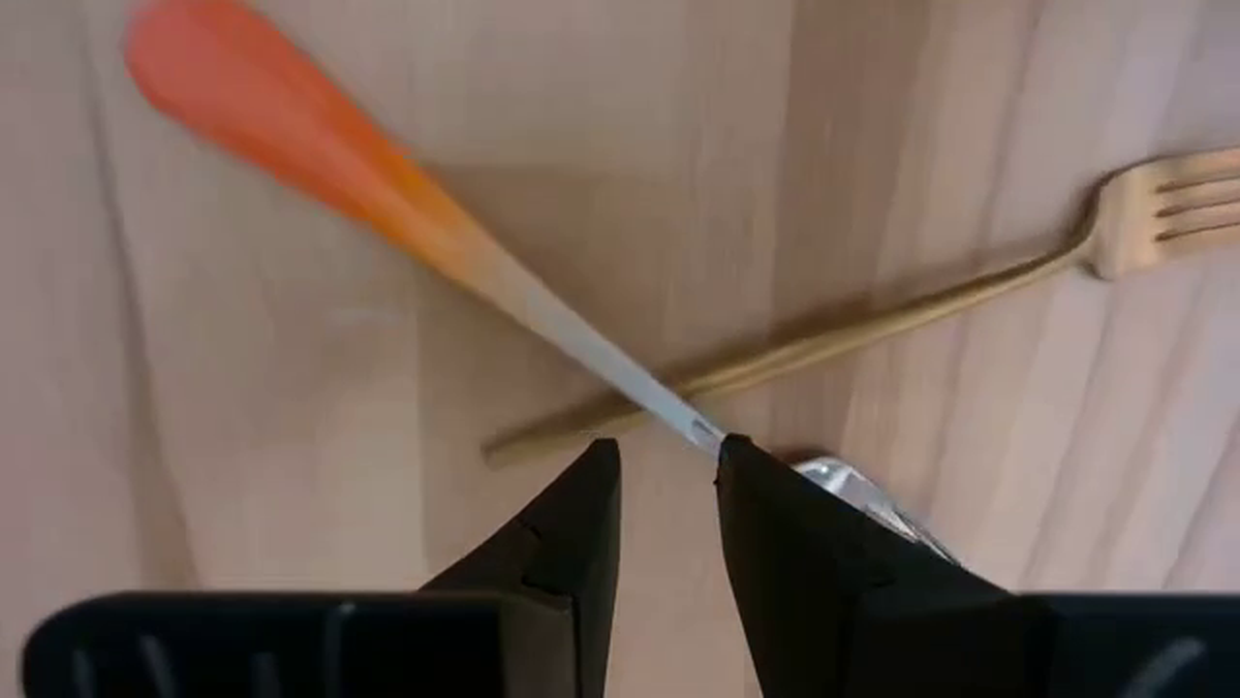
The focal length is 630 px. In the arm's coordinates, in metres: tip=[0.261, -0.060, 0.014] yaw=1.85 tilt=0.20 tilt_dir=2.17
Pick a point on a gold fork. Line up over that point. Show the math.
Gold fork: pixel (911, 311)
Where the gripper would land: (649, 416)
Offset right in the image ≈ 0.059 m
Offset up in the image ≈ 0.018 m
Image right, in the arm's axes = (cos(yaw), sin(yaw)) = (cos(1.85), sin(1.85)) = (-0.276, 0.961)
Image up, in the arm's axes = (-sin(yaw), cos(yaw)) = (-0.961, -0.276)
Move = offset right × image right + offset up × image up = 0.059 × (-0.276, 0.961) + 0.018 × (-0.961, -0.276) = (-0.034, 0.052) m
Target = tip + move = (0.261, -0.060) + (-0.034, 0.052) = (0.227, -0.008) m
Length of the move = √((-0.034)² + 0.052²) = 0.062 m
Already lined up (within 0.02 m)? 0.062 ≥ 0.02, so no
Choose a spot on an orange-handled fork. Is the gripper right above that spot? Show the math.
Orange-handled fork: pixel (369, 194)
Where the gripper would land: (649, 416)
Offset right in the image ≈ -0.049 m
Offset up in the image ≈ 0.044 m
Image right, in the arm's axes = (cos(yaw), sin(yaw)) = (cos(1.85), sin(1.85)) = (-0.276, 0.961)
Image up, in the arm's axes = (-sin(yaw), cos(yaw)) = (-0.961, -0.276)
Move = offset right × image right + offset up × image up = -0.049 × (-0.276, 0.961) + 0.044 × (-0.961, -0.276) = (-0.029, -0.059) m
Target = tip + move = (0.261, -0.060) + (-0.029, -0.059) = (0.232, -0.119) m
Length of the move = √((-0.029)² + (-0.059)²) = 0.066 m
Lined up (within 0.02 m)? 0.066 ≥ 0.02, so no
